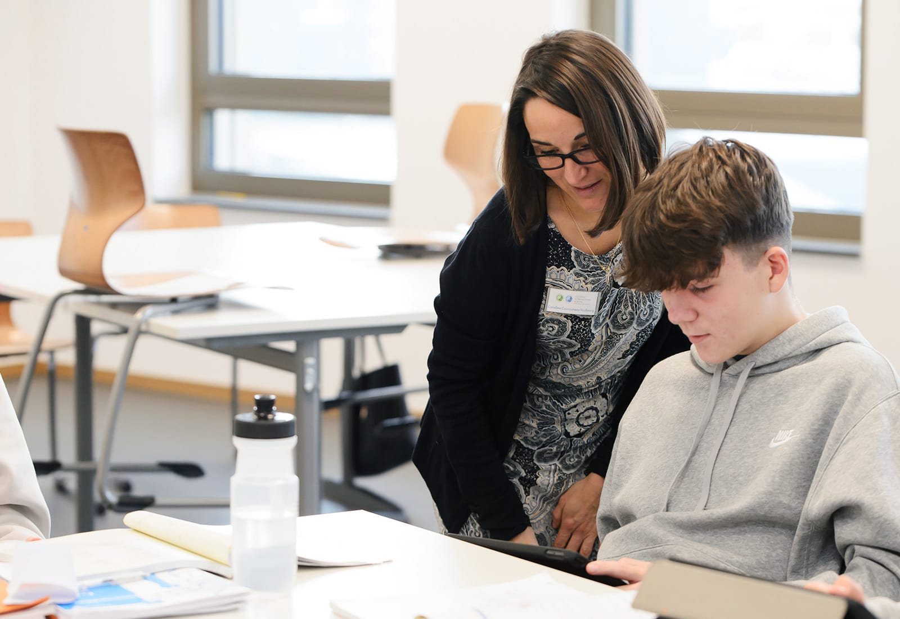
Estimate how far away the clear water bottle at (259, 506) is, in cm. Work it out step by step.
Edges: (263, 394), (263, 593)
Actual size ≈ 24.4 cm
Size in pixels = 593 - 394 = 199 px
Focal length ≈ 2190 px
Depth = focal length · actual size / size in pixels = 2190 · 24.4 / 199 = 268.5 cm
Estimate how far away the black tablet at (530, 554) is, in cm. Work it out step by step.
Edges: (450, 534), (620, 586)
Actual size ≈ 23.7 cm
Size in pixels = √((620 - 450)² + (586 - 534)²) = 178 px
Depth = focal length · actual size / size in pixels = 2190 · 23.7 / 178 = 291.6 cm
